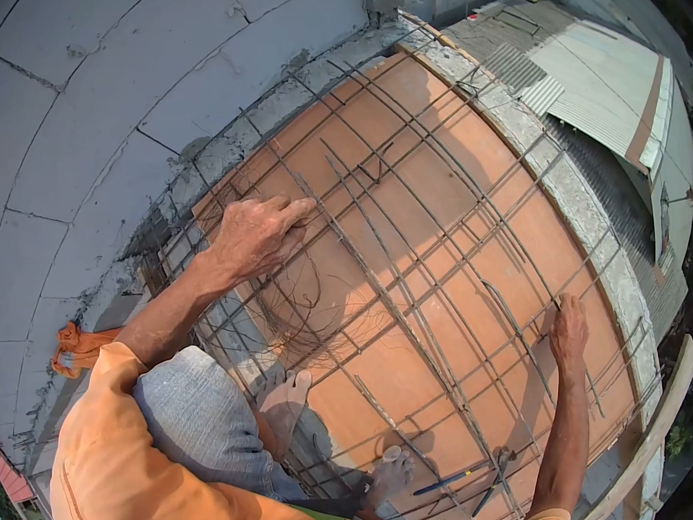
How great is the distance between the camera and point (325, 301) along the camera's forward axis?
0.529m

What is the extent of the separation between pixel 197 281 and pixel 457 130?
54.9 cm

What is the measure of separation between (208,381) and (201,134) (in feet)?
1.931

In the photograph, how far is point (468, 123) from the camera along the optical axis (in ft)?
1.687

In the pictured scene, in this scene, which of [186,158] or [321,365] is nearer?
[321,365]

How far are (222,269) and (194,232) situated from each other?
0.384 meters

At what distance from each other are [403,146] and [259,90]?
37.3 cm

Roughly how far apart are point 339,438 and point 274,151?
615 mm

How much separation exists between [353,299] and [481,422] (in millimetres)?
364

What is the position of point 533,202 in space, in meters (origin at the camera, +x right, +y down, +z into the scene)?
(0.383, -0.117, 0.482)

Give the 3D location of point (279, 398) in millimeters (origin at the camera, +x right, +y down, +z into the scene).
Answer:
(-128, 269, 497)

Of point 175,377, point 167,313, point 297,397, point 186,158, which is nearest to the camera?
point 175,377

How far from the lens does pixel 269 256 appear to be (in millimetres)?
297

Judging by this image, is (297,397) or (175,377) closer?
(175,377)

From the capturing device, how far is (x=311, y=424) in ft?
1.707

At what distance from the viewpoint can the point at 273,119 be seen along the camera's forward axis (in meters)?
0.600

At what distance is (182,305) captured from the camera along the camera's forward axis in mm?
266

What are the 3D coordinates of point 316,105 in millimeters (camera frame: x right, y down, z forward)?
(-63, -351, 577)

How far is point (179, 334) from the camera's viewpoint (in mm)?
279

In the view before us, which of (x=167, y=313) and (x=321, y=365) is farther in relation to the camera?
(x=321, y=365)

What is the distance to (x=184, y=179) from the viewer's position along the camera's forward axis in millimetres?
619

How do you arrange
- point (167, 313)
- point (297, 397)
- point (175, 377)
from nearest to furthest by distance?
1. point (175, 377)
2. point (167, 313)
3. point (297, 397)

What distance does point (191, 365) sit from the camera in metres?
0.208
